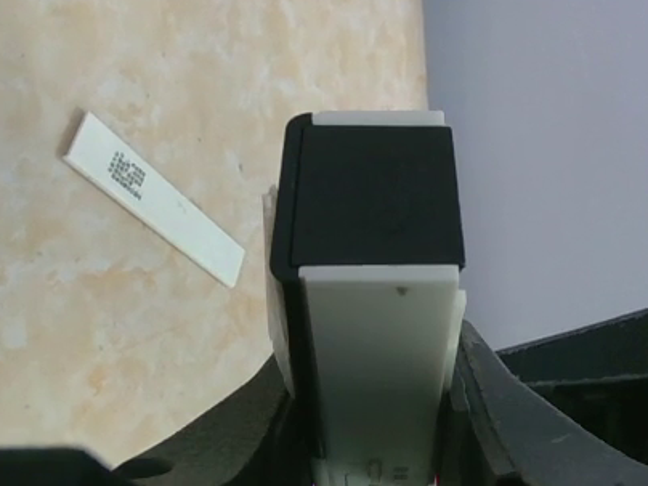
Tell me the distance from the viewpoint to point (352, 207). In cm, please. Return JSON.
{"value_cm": 8.5}
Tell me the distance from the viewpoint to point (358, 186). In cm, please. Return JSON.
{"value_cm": 8.7}
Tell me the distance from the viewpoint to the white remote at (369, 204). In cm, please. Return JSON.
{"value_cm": 8.6}
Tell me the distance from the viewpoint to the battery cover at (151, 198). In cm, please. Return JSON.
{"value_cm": 38.6}
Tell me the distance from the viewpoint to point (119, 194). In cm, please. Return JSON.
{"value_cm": 36.6}
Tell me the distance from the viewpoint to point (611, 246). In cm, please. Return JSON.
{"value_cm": 76.9}
